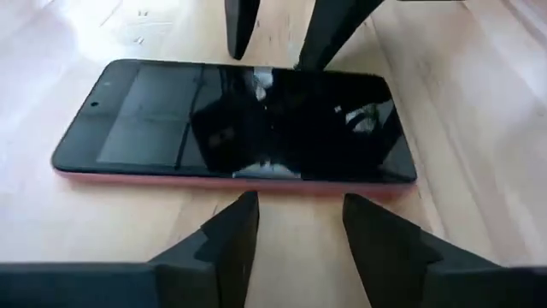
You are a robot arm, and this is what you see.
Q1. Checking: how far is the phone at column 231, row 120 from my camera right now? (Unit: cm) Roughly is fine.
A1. 12 cm

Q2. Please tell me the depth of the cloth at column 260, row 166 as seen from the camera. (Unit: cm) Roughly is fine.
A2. No cloth in this image

